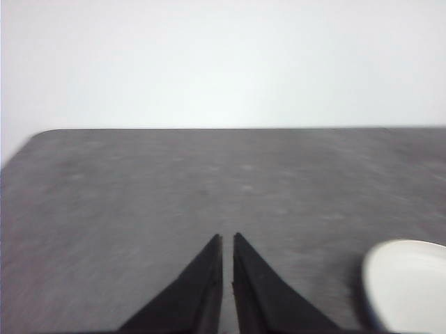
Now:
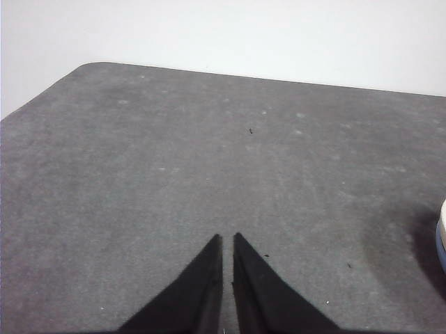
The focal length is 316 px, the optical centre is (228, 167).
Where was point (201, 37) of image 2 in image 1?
[147, 98]
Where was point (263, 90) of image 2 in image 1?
[212, 142]
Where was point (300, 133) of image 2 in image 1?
[248, 188]
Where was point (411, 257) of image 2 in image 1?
[350, 311]
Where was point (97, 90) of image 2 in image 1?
[47, 166]
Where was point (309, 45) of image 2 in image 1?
[248, 96]
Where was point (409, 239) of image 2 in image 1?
[348, 293]
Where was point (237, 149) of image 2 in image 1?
[191, 216]
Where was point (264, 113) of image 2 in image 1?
[213, 169]
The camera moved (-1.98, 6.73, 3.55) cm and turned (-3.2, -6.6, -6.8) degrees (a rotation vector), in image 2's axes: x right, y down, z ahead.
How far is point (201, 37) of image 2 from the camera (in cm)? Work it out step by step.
In image 1: (147, 98)
Lens distortion: small
Without the rotation = (147, 98) rotated by (3.2, 6.6, 6.8) degrees = (194, 74)
Disparity in y = 74 - 37 = 37 px
Pixels from centre = 74 - 167 = -93 px
Depth = (focal length * move down - pixels from centre * move ahead) / disparity = (316 * 6.73 - (-93) * 3.55) / 37 = (2126.68 - (-330.15)) / 37 = 2456.83 / 37 = 66.4 cm
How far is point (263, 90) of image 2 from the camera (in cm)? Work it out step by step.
In image 1: (212, 142)
Lens distortion: small
Without the rotation = (212, 142) rotated by (3.2, 6.6, 6.8) degrees = (253, 125)
Disparity in y = 125 - 90 = 35 px
Pixels from centre = 125 - 167 = -42 px
Depth = (focal length * move down - pixels from centre * move ahead) / disparity = (316 * 6.73 - (-42) * 3.55) / 35 = (2126.68 - (-149.1)) / 35 = 2275.78 / 35 = 65.0 cm
